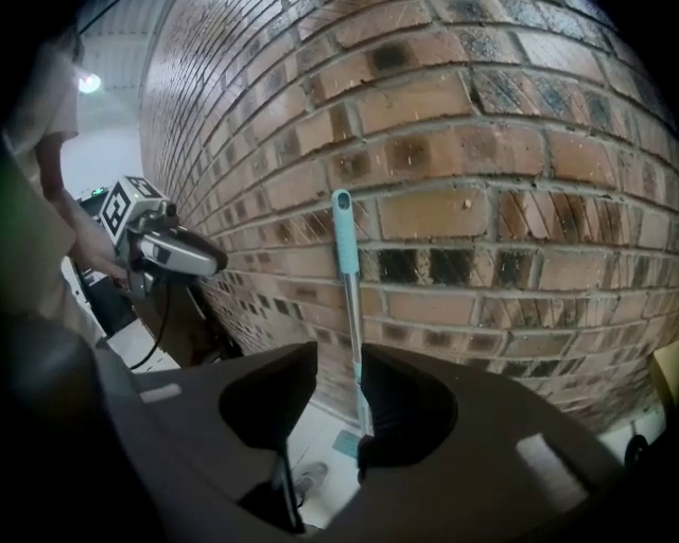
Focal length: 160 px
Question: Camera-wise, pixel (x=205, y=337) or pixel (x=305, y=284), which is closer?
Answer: pixel (x=305, y=284)

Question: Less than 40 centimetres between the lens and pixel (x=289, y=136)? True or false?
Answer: True

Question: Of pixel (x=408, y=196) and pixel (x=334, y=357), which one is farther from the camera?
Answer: pixel (x=334, y=357)

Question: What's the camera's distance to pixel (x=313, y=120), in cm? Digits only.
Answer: 15.7

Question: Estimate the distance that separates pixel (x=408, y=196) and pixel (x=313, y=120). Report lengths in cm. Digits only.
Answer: 15.1

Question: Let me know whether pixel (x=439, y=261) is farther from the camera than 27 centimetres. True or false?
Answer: False

